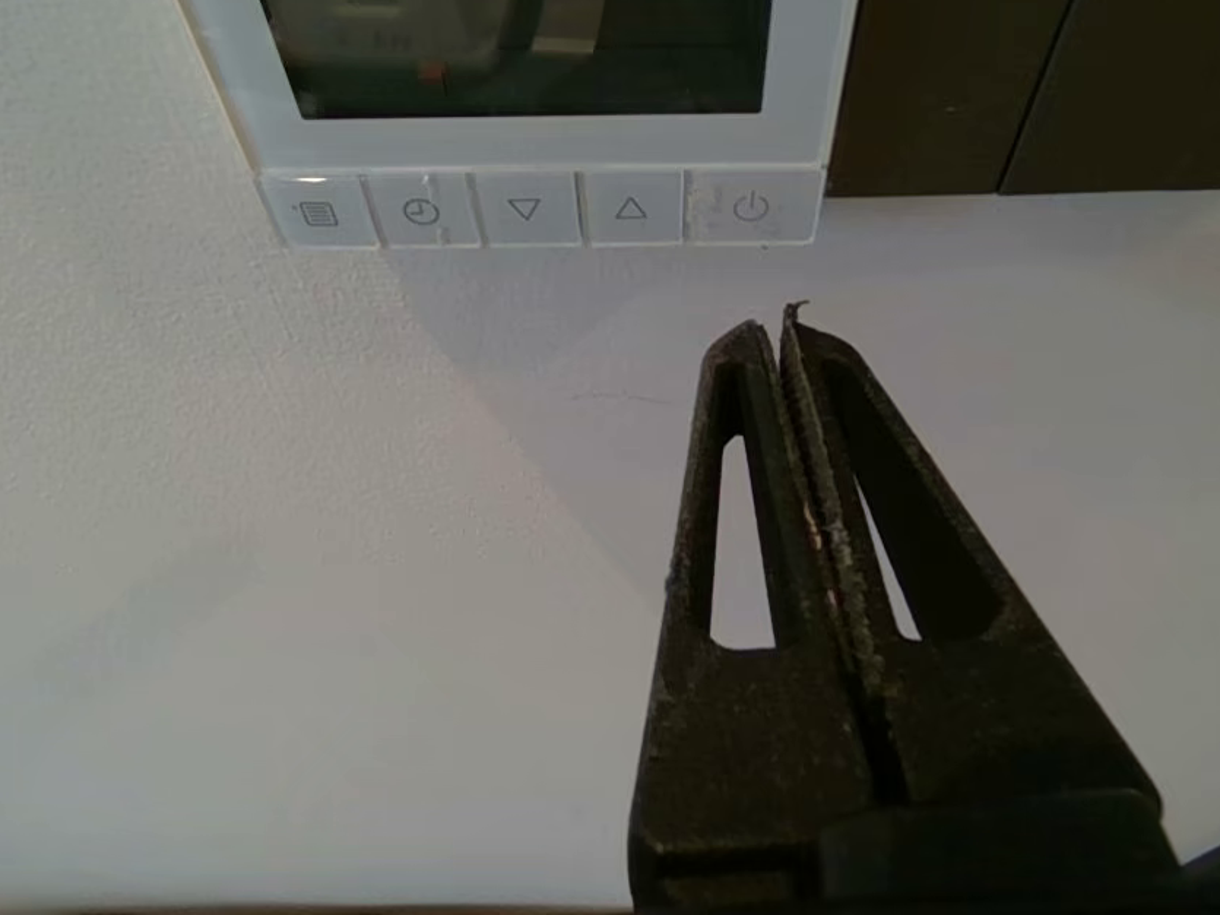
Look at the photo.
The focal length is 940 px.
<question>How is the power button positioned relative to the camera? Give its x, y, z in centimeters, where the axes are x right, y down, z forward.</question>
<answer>1.6, -2.9, 14.6</answer>
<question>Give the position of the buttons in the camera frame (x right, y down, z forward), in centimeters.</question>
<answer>-1.8, -2.9, 14.8</answer>
